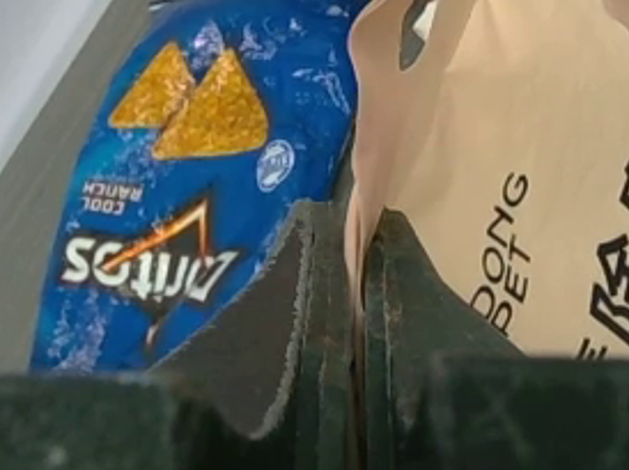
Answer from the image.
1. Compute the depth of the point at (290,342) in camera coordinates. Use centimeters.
9.0
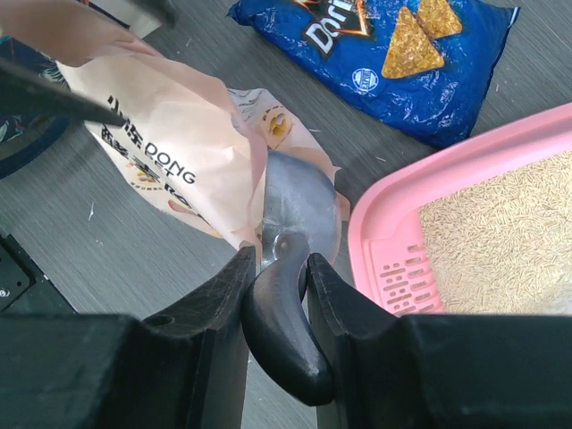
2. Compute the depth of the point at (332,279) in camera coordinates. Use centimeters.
10.8
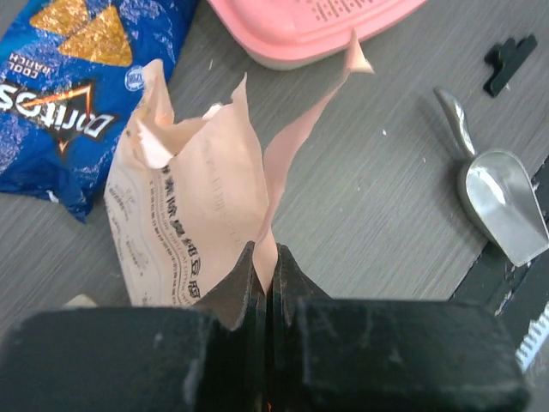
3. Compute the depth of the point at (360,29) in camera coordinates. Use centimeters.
34.4
